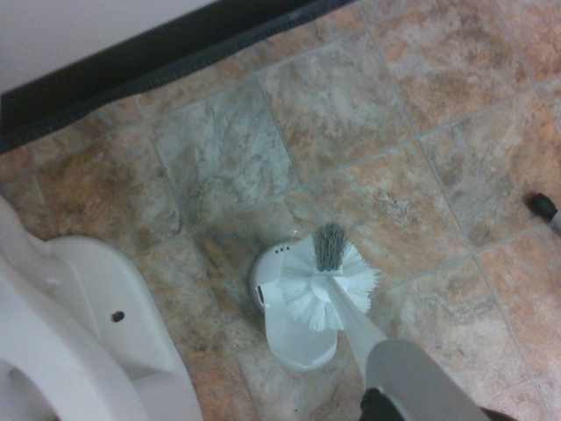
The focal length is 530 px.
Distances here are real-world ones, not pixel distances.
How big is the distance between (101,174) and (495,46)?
677 mm

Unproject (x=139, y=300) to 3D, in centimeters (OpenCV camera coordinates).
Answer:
(-22.0, 14.8, 82.8)

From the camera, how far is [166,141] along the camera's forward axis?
0.881 metres

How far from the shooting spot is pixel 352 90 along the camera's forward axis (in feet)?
2.868

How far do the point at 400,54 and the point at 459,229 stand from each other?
11.85 inches

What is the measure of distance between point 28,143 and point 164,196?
246 millimetres

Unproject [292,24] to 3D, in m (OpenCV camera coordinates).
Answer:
(0.018, -0.303, 0.896)

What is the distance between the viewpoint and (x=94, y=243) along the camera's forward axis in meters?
0.851

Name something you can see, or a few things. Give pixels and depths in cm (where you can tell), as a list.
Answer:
- holder (294, 342): 69.4 cm
- brush (324, 278)

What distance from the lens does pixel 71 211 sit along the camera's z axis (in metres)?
0.871

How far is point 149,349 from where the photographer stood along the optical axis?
81.4 cm

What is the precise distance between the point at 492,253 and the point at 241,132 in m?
0.439

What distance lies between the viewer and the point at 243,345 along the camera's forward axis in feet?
2.708

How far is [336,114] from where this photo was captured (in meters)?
0.869

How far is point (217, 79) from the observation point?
2.922 feet
